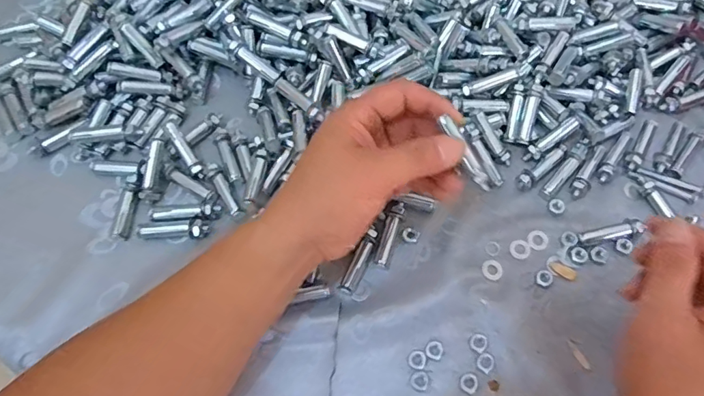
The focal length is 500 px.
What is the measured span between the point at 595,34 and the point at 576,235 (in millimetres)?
185

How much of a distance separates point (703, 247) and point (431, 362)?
0.190m

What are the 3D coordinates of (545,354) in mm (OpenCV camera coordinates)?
(141, 113, 348)

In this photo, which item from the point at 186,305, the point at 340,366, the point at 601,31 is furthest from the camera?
the point at 601,31

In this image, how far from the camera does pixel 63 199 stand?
43.7 cm

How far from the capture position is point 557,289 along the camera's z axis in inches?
14.44

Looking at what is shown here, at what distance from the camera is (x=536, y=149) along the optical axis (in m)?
0.404

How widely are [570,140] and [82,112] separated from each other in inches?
16.49

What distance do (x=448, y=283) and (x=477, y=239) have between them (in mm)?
43

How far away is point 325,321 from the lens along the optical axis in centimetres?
36.9

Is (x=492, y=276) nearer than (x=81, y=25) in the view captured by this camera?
Yes

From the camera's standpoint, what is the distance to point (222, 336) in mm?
311

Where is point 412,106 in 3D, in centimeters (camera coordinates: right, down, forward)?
(4.1, -6.0, 32.0)

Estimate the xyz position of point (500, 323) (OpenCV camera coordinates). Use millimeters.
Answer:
(110, 92, 356)

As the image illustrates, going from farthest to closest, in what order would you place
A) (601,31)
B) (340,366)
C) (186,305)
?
1. (601,31)
2. (340,366)
3. (186,305)

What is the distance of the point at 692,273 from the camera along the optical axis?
0.254 meters

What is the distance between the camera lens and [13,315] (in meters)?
0.399

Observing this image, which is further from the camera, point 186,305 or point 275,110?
point 275,110

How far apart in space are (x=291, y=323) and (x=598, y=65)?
0.340 metres

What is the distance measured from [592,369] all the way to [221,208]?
0.995 feet

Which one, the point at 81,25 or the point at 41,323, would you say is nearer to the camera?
the point at 41,323

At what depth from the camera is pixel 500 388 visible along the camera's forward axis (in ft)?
1.120

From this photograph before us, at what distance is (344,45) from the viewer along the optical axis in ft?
1.441
